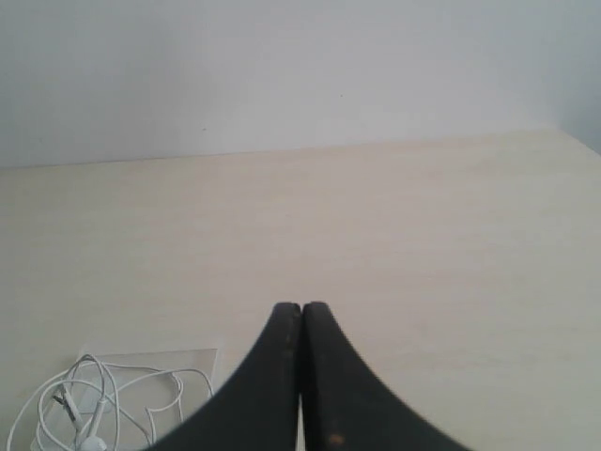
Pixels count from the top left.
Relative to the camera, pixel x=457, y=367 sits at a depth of 0.337 metres.
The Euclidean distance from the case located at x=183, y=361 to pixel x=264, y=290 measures 0.097 metres.
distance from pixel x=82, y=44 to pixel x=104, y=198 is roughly 0.211 metres
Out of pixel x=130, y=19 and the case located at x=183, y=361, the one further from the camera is pixel x=130, y=19.
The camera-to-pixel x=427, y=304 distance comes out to 0.395 metres.
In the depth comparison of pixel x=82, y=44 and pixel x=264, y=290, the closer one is pixel x=264, y=290.
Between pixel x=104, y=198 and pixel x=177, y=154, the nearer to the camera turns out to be pixel x=104, y=198.
